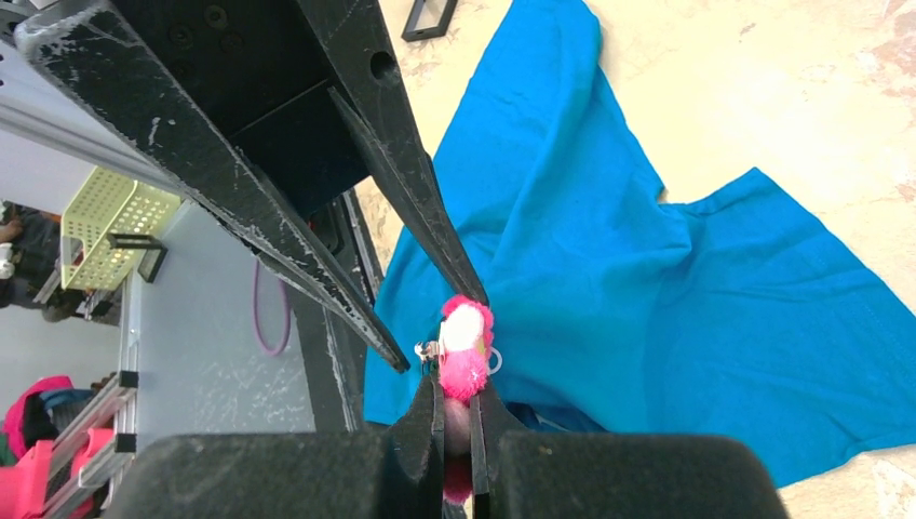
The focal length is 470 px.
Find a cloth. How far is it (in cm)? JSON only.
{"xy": [698, 319], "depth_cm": 29.6}
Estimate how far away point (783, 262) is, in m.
0.276
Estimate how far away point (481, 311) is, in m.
0.138
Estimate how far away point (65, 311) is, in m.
1.618
